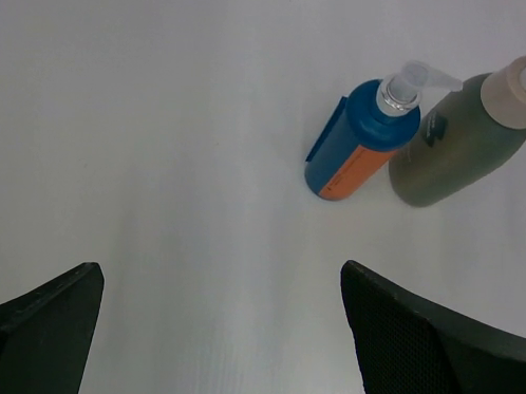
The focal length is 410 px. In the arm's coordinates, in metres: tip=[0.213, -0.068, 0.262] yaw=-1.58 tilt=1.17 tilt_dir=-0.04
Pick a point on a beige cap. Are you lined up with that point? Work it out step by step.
Beige cap: at (513, 96)
Spot straight below the gripper: (203, 317)
Error right in the image ~ 0.204 m
Error up in the image ~ 0.137 m
Image right, in the arm's axes = (cos(yaw), sin(yaw)) = (cos(-1.58), sin(-1.58)) = (-0.009, -1.000)
Image up, in the arm's axes = (-sin(yaw), cos(yaw)) = (1.000, -0.009)
Move = error right * image right + error up * image up = 0.204 * (-0.009, -1.000) + 0.137 * (1.000, -0.009) = (0.135, -0.205) m
New position = tip + move = (0.213, -0.068) + (0.135, -0.205) = (0.348, -0.273) m
Length of the move = sqrt(0.135**2 + (-0.205)**2) = 0.245 m
Lined up (within 0.02 m)? 0.245 >= 0.02, so no
